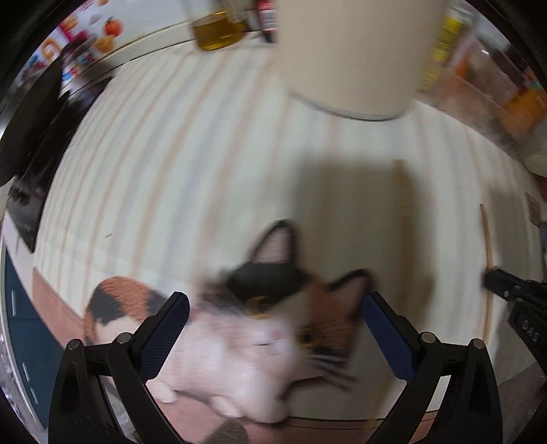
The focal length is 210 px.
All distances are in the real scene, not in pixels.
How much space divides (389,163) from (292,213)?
93mm

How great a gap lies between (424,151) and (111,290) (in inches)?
12.56

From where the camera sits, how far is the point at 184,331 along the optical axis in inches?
5.26

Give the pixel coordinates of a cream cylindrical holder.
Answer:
(352, 57)

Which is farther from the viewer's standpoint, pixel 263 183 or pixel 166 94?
pixel 166 94

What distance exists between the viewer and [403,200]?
0.459 feet

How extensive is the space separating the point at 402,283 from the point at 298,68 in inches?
7.27

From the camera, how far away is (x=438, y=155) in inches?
5.76

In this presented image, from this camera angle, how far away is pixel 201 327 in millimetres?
134

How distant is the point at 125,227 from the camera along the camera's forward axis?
0.157m

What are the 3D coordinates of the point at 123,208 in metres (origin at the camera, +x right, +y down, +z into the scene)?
(-0.144, -0.023, 0.162)

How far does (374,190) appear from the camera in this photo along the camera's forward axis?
14.4 cm

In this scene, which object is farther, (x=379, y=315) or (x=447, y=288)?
(x=447, y=288)

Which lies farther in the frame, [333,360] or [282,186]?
[282,186]

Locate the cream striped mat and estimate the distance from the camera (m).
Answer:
(170, 170), 0.165 m

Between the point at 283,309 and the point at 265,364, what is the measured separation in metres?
0.043

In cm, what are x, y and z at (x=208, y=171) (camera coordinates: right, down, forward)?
(-5.4, -4.9, 16.0)

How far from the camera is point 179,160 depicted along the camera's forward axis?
0.166 meters

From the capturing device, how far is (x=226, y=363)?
0.126 m
